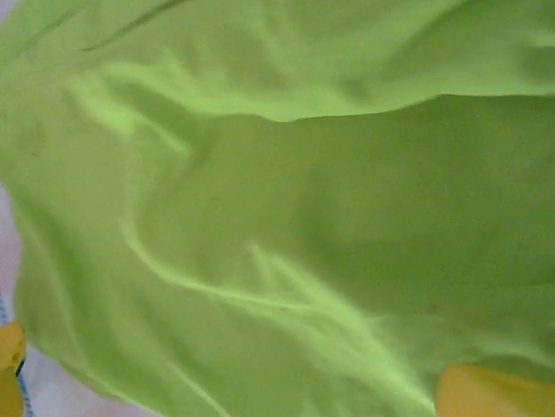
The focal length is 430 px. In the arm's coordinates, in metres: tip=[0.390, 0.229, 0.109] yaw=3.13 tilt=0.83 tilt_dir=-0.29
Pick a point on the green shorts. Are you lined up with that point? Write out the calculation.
Green shorts: at (291, 216)
Spot straight below the gripper: (387, 293)
Gap right in the picture ≈ -0.031 m
Gap up in the picture ≈ 0.024 m
Picture right, in the arm's axes = (cos(yaw), sin(yaw)) = (cos(3.13), sin(3.13)) = (-1.000, 0.012)
Picture up, in the arm's axes = (-sin(yaw), cos(yaw)) = (-0.012, -1.000)
Move = gap right · picture right + gap up · picture up = -0.031 · (-1.000, 0.012) + 0.024 · (-0.012, -1.000) = (0.031, -0.024) m
Target = tip + move = (0.390, 0.229) + (0.031, -0.024) = (0.421, 0.205) m
Distance to move = √(0.031² + (-0.024)²) = 0.039 m
Lined up (within 0.02 m)? 0.039 ≥ 0.02, so no
